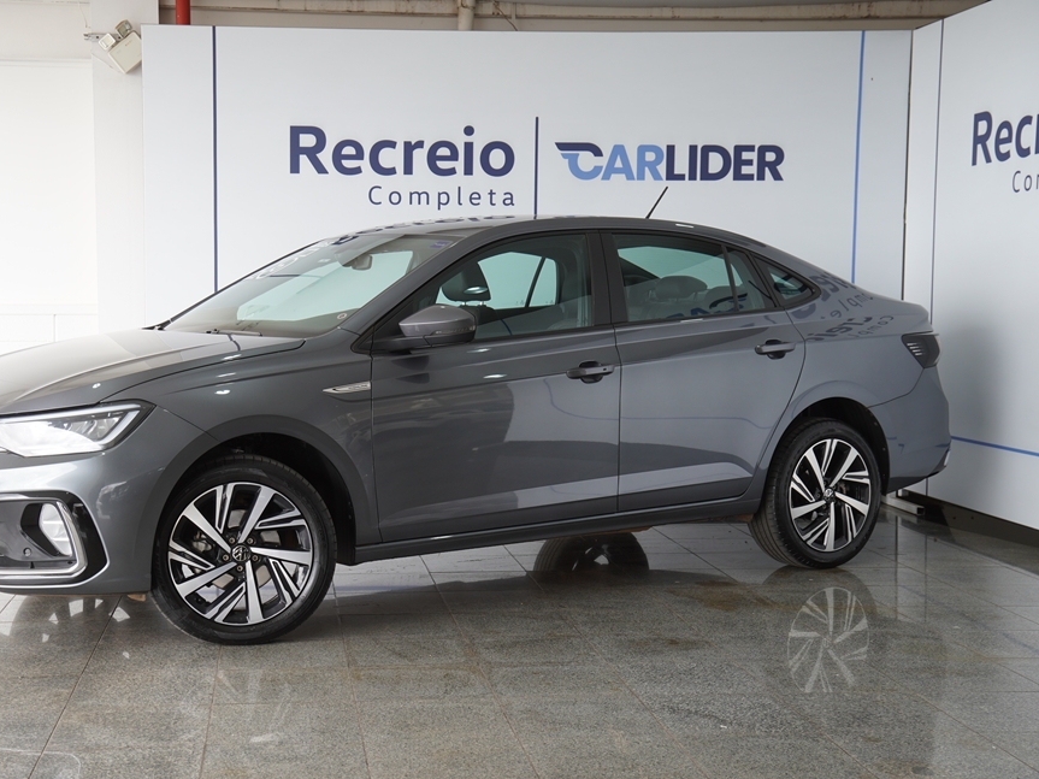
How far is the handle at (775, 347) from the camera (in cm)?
608.0
